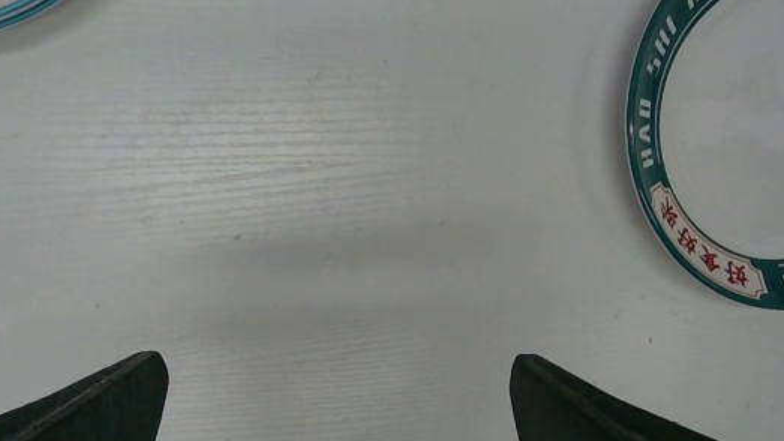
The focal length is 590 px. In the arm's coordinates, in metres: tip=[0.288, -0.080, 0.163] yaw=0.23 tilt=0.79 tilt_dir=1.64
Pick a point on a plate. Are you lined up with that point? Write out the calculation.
Plate: pixel (733, 114)
Where the gripper would land if lowered straight down: (302, 302)
Error right in the image ≈ 0.226 m
Error up in the image ≈ 0.097 m
Image right, in the arm's axes = (cos(yaw), sin(yaw)) = (cos(0.23), sin(0.23)) = (0.974, 0.228)
Image up, in the arm's axes = (-sin(yaw), cos(yaw)) = (-0.228, 0.974)
Move = error right * image right + error up * image up = 0.226 * (0.974, 0.228) + 0.097 * (-0.228, 0.974) = (0.198, 0.146) m
Target = tip + move = (0.288, -0.080) + (0.198, 0.146) = (0.486, 0.066) m
Distance to move = sqrt(0.198^2 + 0.146^2) = 0.246 m
Lined up (within 0.02 m)? 0.246 >= 0.02, so no
